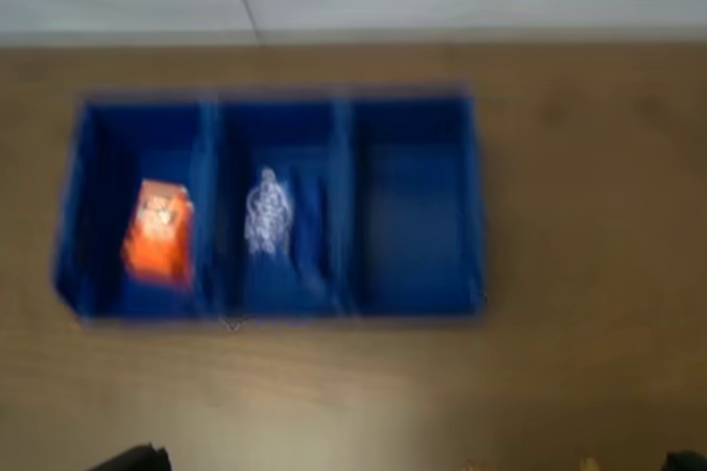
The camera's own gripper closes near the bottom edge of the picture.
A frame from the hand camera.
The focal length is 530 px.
Measured along the approach axis, the fingertips are short of the tray at (416, 301) by 30.0 cm.
